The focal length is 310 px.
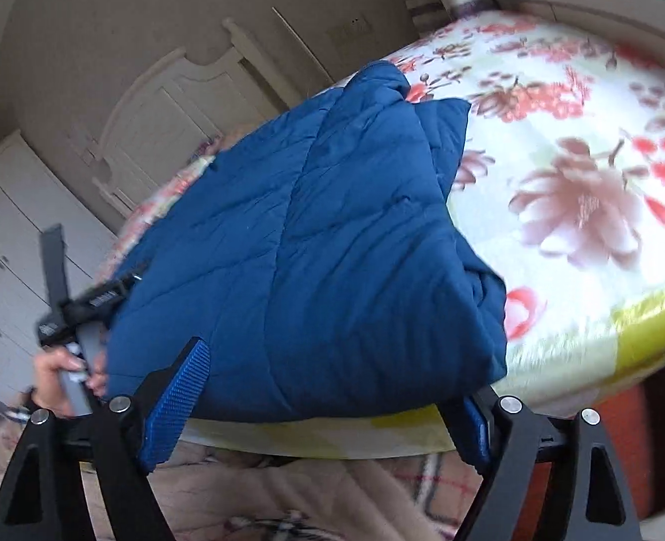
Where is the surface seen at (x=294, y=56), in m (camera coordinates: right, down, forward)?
(-0.145, -0.899, 1.081)

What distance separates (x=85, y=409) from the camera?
0.752 ft

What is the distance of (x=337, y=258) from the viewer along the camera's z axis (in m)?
0.14

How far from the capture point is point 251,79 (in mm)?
1158

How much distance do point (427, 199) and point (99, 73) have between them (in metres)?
1.95

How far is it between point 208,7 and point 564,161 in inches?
58.18

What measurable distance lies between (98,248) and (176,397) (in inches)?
94.11

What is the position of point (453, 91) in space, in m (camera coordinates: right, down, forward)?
(0.117, -0.167, 0.241)

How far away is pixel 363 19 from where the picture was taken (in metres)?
0.93

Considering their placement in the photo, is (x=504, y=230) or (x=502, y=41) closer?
(x=504, y=230)

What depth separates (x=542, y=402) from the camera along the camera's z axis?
8.7 cm

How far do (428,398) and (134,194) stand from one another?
2191 mm

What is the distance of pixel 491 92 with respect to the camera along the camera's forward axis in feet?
0.67

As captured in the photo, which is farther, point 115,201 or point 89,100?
point 115,201

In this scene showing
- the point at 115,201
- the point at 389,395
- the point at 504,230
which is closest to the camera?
the point at 389,395

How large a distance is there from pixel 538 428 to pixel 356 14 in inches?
53.14

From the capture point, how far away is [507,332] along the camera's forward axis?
101 mm

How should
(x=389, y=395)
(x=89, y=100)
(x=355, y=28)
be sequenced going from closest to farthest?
(x=389, y=395)
(x=355, y=28)
(x=89, y=100)

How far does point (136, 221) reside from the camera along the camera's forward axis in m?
0.66

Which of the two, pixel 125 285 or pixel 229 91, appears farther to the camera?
pixel 229 91

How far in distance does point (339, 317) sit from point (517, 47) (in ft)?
1.16

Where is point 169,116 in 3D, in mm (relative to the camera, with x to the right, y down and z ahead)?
(-840, -801, 1309)

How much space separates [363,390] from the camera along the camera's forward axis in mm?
101
